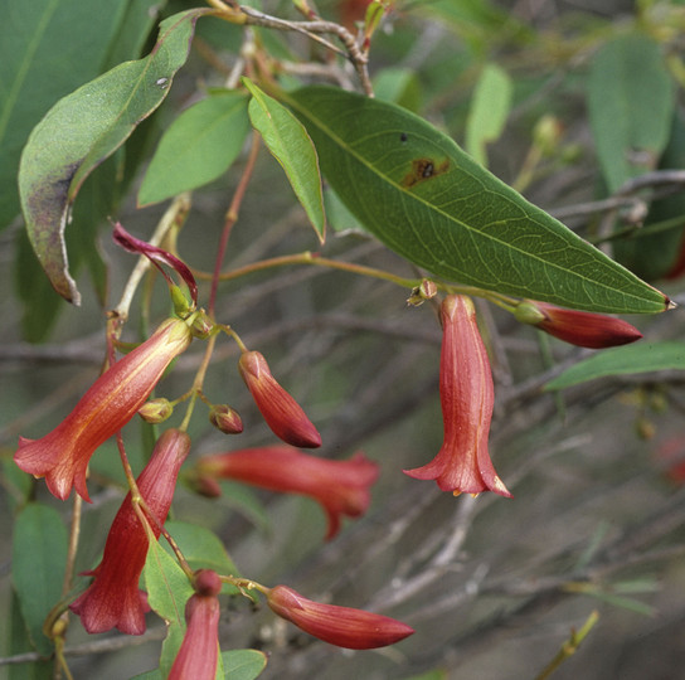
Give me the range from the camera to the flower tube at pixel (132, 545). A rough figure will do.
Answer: That's 0.21 m.
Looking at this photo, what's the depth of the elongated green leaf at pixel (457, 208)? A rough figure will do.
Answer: Roughly 0.22 m from the viewpoint.
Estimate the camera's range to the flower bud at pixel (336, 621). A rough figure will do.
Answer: The depth is 0.21 m.
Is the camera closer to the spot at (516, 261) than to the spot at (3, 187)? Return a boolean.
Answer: true
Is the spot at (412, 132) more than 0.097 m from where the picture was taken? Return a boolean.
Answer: true
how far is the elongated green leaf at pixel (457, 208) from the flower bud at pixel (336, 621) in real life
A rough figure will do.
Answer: My estimate is 0.08 m.
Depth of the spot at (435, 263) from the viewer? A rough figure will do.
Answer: I'd estimate 0.23 m.
